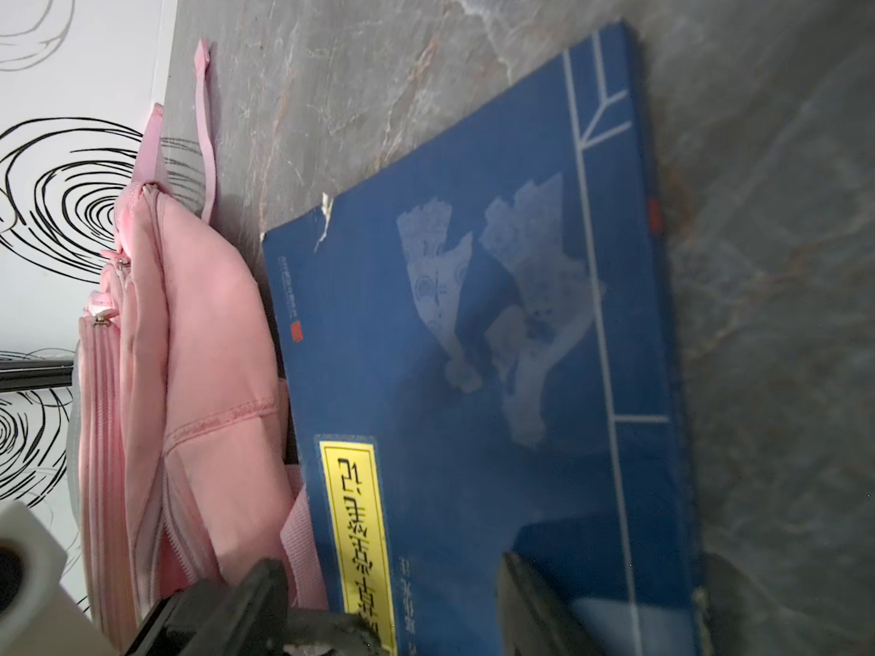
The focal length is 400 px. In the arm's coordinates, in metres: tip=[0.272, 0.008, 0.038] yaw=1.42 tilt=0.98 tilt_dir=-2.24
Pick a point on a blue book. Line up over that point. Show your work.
Blue book: at (473, 316)
Going straight down, the gripper lands at: (450, 544)
Offset right in the picture ≈ 0.010 m
Offset up in the picture ≈ 0.056 m
Picture right, in the arm's axes = (cos(yaw), sin(yaw)) = (cos(1.42), sin(1.42)) = (0.150, 0.989)
Picture up, in the arm's axes = (-sin(yaw), cos(yaw)) = (-0.989, 0.150)
Move = offset right · picture right + offset up · picture up = 0.010 · (0.150, 0.989) + 0.056 · (-0.989, 0.150) = (-0.054, 0.018) m
Goal = tip + move = (0.272, 0.008) + (-0.054, 0.018) = (0.218, 0.026) m
Distance to move = √((-0.054)² + 0.018²) = 0.057 m
Lined up before moving (within 0.02 m)? 0.057 ≥ 0.02, so no
